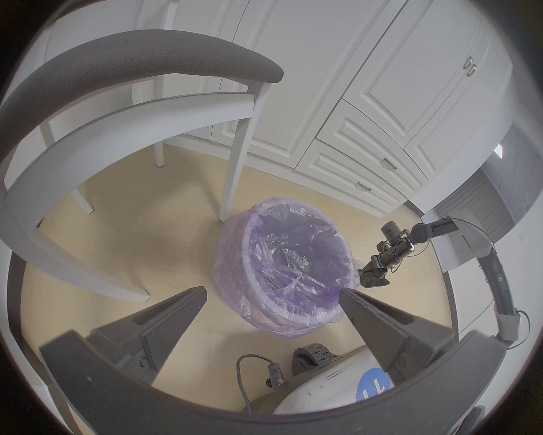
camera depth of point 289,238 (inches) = 12.8
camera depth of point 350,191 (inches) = 29.7
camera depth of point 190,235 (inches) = 16.2
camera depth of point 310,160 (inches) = 24.6
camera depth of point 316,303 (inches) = 8.2
